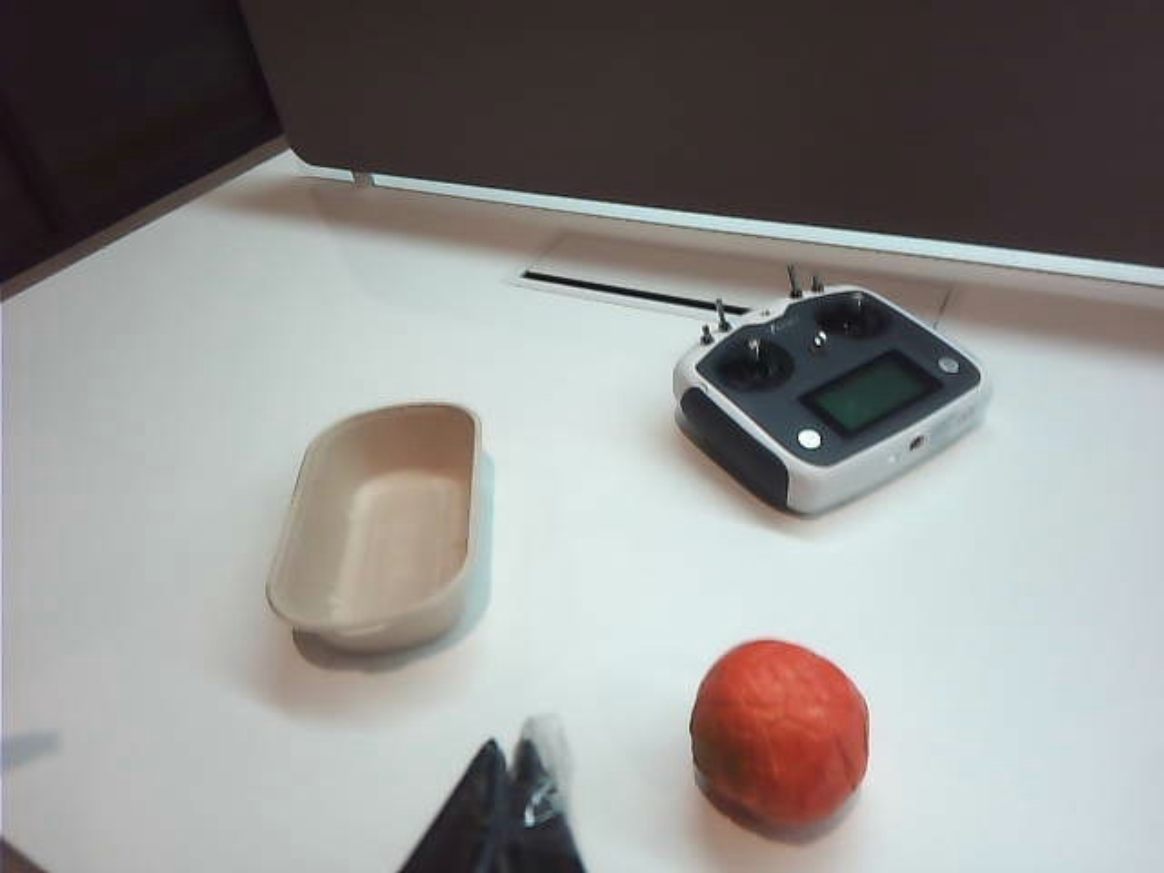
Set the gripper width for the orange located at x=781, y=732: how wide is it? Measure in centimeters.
7.2 cm.
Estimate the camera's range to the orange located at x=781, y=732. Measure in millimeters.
330 mm.
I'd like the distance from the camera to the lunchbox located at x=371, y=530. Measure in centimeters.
54.1 cm.
